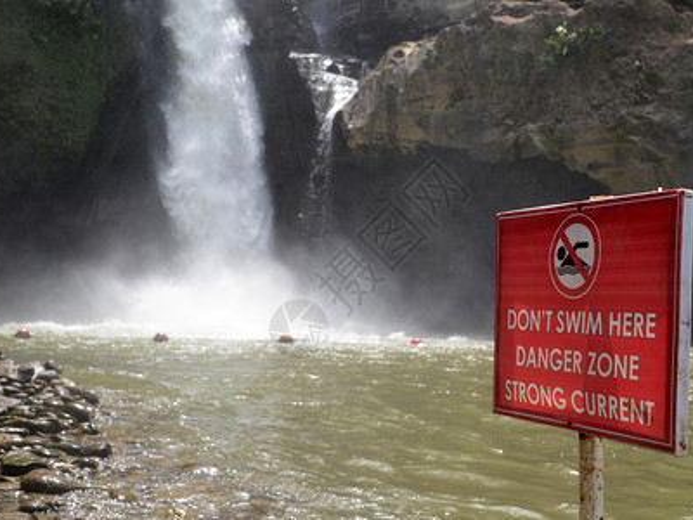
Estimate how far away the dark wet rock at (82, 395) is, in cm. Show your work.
Edges: (65, 386), (99, 403)
Physical size ≈ 40.8 cm
Apparent size = √((99 − 65)² + (403 − 386)²) = 38 px
Focal length ≈ 650 px
Distance = focal length × physical size ÷ apparent size = 650 × 40.8 ÷ 38 = 697.9 cm
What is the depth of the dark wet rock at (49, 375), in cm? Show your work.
Edges: (36, 376), (60, 376)
Physical size ≈ 26.0 cm
Apparent size = 60 − 36 = 24 px
Distance = focal length × physical size ÷ apparent size = 650 × 26.0 ÷ 24 = 704.2 cm
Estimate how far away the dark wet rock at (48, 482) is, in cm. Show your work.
Edges: (20, 480), (76, 484)
Physical size ≈ 37.3 cm
Apparent size = √((76 − 20)² + (484 − 480)²) = 56 px
Distance = focal length × physical size ÷ apparent size = 650 × 37.3 ÷ 56 = 432.9 cm
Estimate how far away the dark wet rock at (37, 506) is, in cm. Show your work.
Edges: (18, 505), (51, 505)
Physical size ≈ 19.7 cm
Apparent size = 51 − 18 = 33 px
Distance = focal length × physical size ÷ apparent size = 650 × 19.7 ÷ 33 = 388.0 cm
